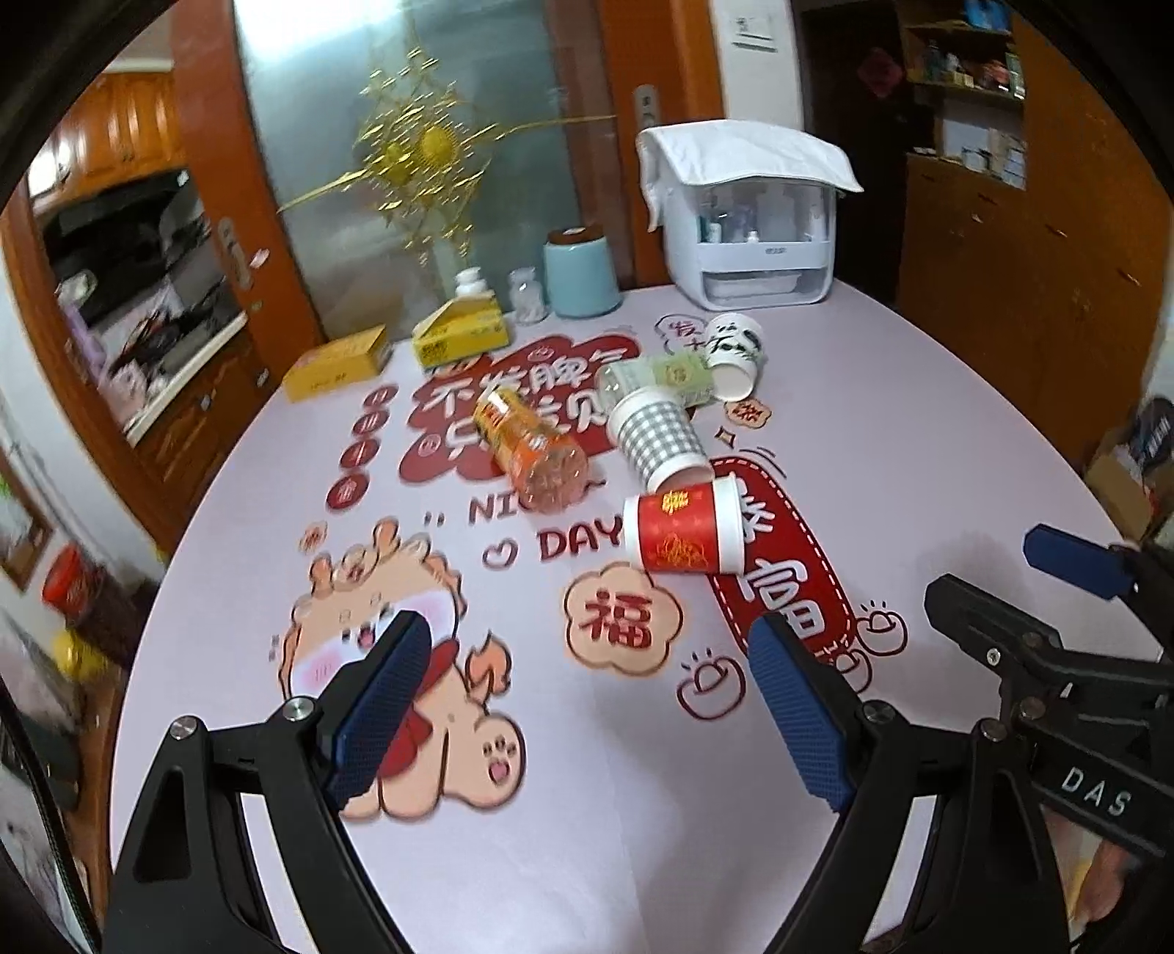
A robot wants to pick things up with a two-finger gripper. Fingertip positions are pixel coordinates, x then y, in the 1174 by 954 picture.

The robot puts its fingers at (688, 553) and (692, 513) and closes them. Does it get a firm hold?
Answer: No

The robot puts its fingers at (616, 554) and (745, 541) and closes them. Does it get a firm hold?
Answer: Yes

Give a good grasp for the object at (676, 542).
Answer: [[619, 522], [747, 542]]

